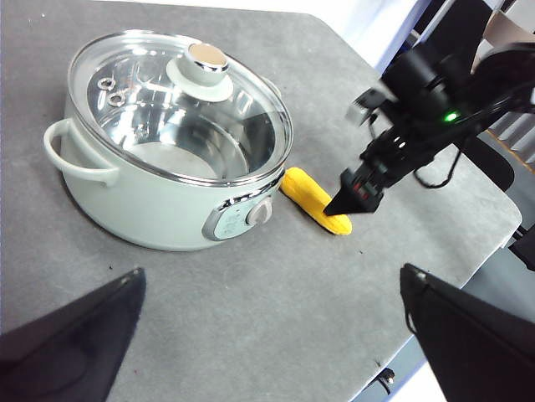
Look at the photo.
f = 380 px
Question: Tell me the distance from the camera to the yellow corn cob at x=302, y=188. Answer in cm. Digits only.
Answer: 56.4

